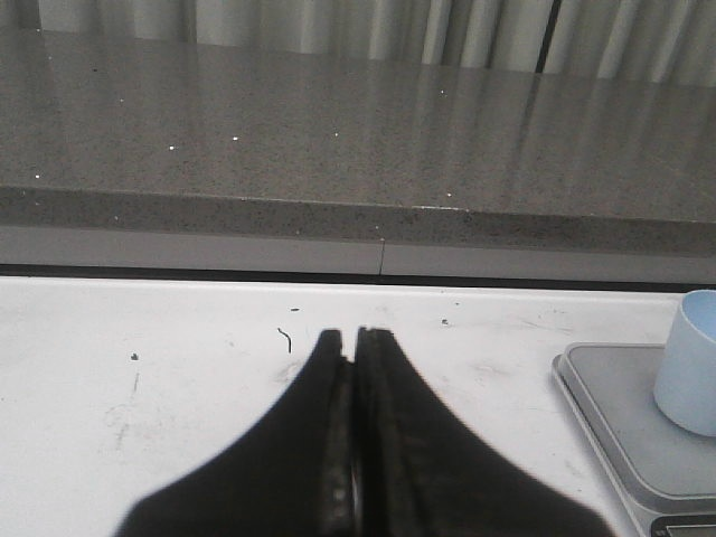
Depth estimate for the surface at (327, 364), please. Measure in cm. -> approximately 10.5 centimetres
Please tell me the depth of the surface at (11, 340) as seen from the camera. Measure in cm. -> approximately 45.9 centimetres
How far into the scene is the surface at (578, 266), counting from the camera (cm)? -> approximately 59.4 centimetres
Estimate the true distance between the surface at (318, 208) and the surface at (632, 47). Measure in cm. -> approximately 90.8 centimetres
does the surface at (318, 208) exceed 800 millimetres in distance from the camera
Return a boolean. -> false
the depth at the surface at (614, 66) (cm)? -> approximately 110.9 centimetres
